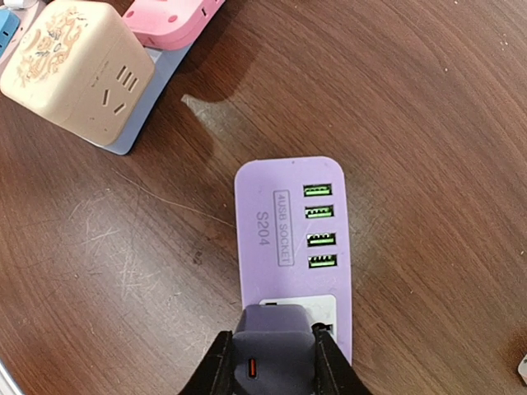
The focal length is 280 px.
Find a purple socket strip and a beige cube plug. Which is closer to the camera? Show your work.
Purple socket strip: at (281, 192), depth ~ 12.0 cm
Beige cube plug: at (79, 69), depth ~ 8.7 cm
Comparison: 8.7 < 12.0
Closer: beige cube plug
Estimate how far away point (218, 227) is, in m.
0.158
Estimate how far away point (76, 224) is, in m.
0.162
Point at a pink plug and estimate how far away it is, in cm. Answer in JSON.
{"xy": [167, 25], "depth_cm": 12.4}
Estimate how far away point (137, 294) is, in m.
0.155
